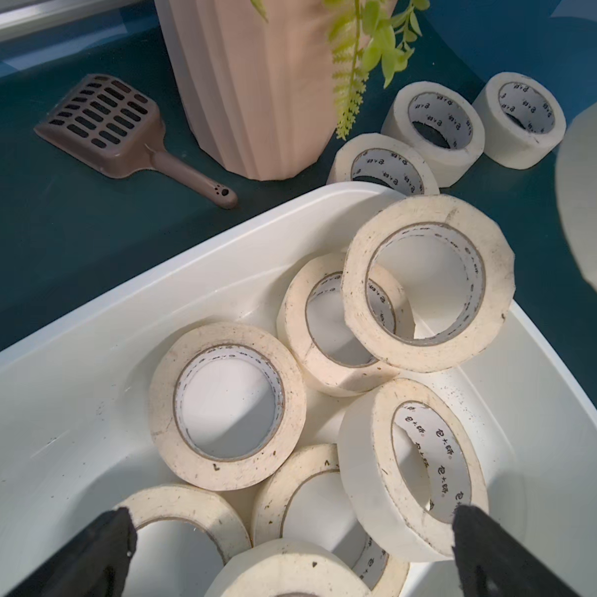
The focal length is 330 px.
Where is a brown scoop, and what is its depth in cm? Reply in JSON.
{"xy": [103, 125], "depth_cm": 29.7}
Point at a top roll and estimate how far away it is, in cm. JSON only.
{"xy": [518, 108], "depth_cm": 42.2}
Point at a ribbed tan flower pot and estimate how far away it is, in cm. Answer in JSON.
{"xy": [252, 69], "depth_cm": 22.4}
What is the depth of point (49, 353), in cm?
19.3
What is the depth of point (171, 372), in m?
0.24
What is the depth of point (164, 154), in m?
0.32
